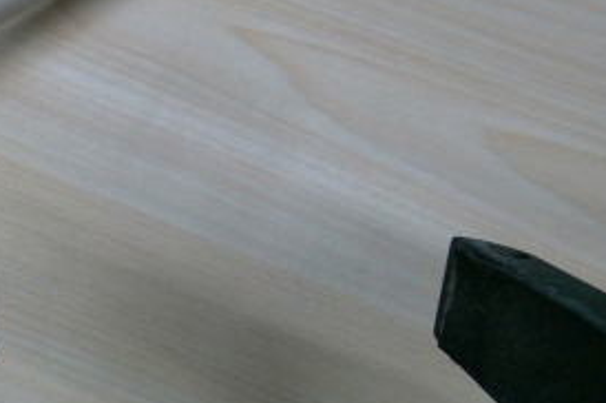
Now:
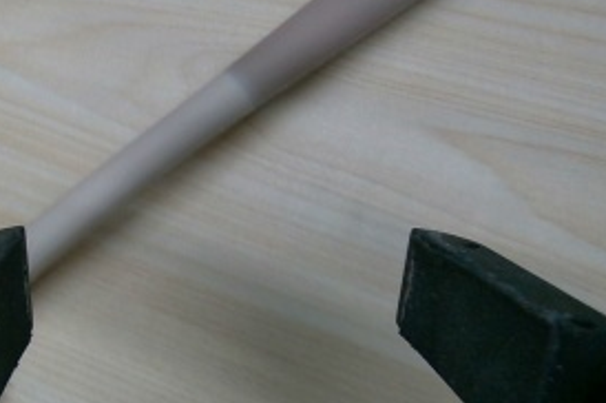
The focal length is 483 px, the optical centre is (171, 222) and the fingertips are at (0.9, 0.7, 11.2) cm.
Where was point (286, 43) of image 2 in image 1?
out of view
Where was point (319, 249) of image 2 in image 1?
[119, 127]
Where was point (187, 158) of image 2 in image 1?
[1, 40]
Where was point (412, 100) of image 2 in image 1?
[216, 1]
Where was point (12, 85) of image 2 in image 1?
out of view
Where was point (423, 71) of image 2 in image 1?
out of view
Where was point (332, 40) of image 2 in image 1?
out of view
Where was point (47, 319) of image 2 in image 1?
out of view
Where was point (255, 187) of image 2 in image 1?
[65, 70]
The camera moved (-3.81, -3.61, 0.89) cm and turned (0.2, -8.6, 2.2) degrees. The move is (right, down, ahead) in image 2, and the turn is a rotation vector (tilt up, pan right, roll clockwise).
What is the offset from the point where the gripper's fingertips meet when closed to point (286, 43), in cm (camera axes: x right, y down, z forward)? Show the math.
Same point in image 1: out of view, so can't triangulate
Estimated depth ~ 14.9 cm
Right of the camera = (x - centre x) * depth / focal length = (286 - 171) * 14.9 / 483 = 3.5 cm
Down from the camera = (y - centre y) * depth / focal length = (43 - 222) * 14.9 / 483 = -5.5 cm
Offset = (right, down, depth) - fingertips = (3.5, -5.5, 14.9) - (0.9, 0.7, 11.2) = (2.6, -6.2, 3.7) cm
Would the fingertips close on that exact spot? no
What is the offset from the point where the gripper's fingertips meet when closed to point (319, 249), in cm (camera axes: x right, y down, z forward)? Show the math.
Same point in image 1: (119, 127)
Lens distortion: small
Corrected for the turn = (119, 127) rotated by (-0.2, 8.6, -2.2) degrees = (188, 130)
Parallax in x = 188 - 319 = -131 px
Pixels from centre = 188 - 171 = 17 px
Depth = (focal length * move right - pixels from centre * move ahead) / parallax = (483 * (-3.81) - 17 * 0.89) / (-131) = (-1840.23 - 15.13) / (-131) = -1855.36 / (-131) = 14.2 cm
Right of the camera = (x - centre x) * depth / focal length = (319 - 171) * 14.2 / 483 = 4.4 cm
Down from the camera = (y - centre y) * depth / focal length = (249 - 222) * 14.2 / 483 = 0.8 cm
Offset = (right, down, depth) - fingertips = (4.4, 0.8, 14.2) - (0.9, 0.7, 11.2) = (3.5, 0.1, 3.0) cm
Would the fingertips close on that exact spot? no
